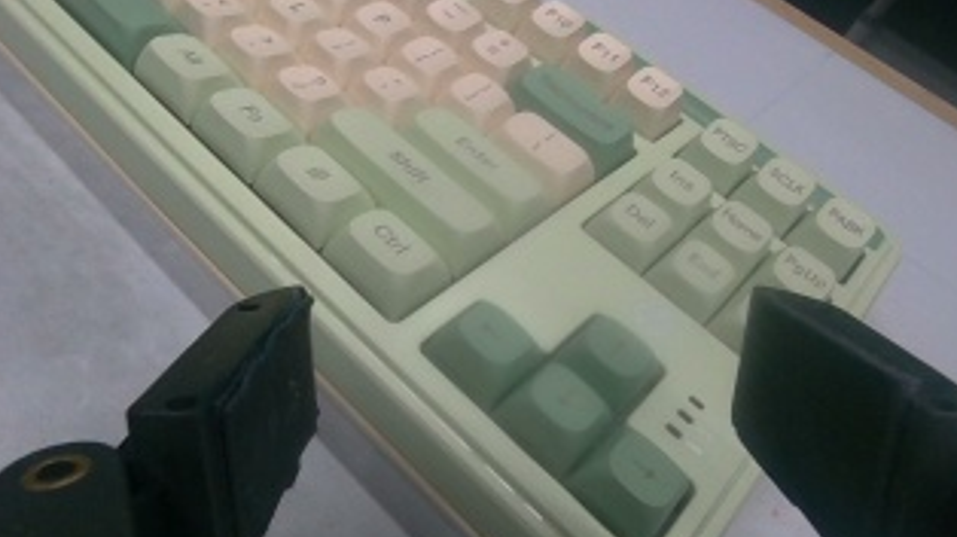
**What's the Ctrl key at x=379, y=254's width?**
2 centimetres

